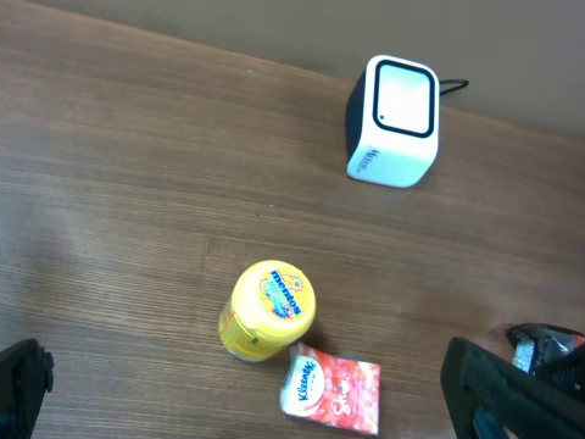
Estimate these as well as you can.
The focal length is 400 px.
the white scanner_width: 9.8 centimetres.
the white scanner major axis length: 14.1 centimetres.
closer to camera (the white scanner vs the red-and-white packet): The red-and-white packet.
